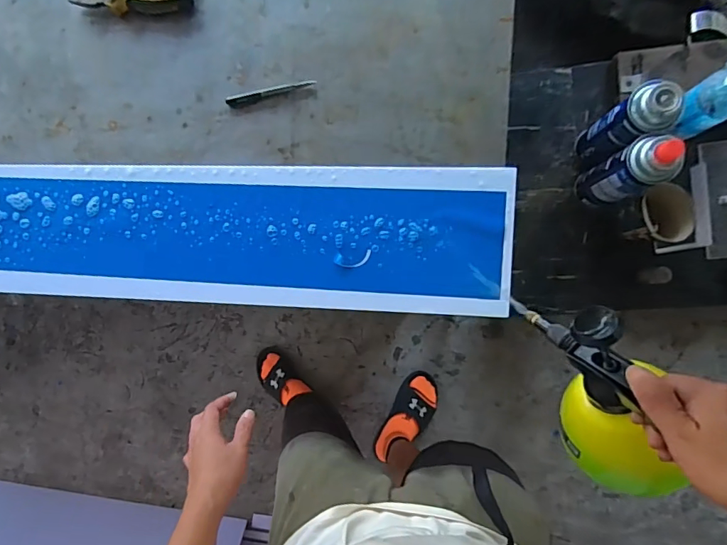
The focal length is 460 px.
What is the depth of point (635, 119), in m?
0.649
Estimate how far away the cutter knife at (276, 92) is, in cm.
66.4
